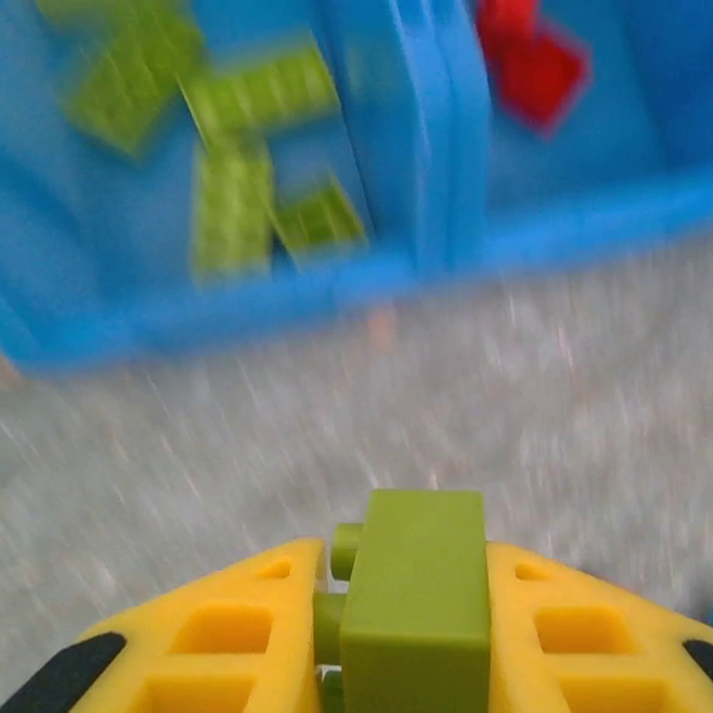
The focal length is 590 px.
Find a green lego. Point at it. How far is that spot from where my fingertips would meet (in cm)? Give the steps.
Where the fingertips would meet: pixel (401, 574), depth ≈ 9.4 cm
Green lego: pixel (416, 617), depth ≈ 6.9 cm
Forward = object depth - fingertip depth = 6.9 - 9.4 = -2.5 cm
Right of the fingertips ≈ 0.2 cm
Down from the fingertips ≈ -0.4 cm
Total distance = sqrt(forward^2 + right^2 + down^2) = sqrt((-2.5)^2 + 0.2^2 + (-0.4)^2) = 2.5 cm
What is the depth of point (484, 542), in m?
0.081
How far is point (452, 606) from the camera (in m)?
0.071
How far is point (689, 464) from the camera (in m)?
0.273
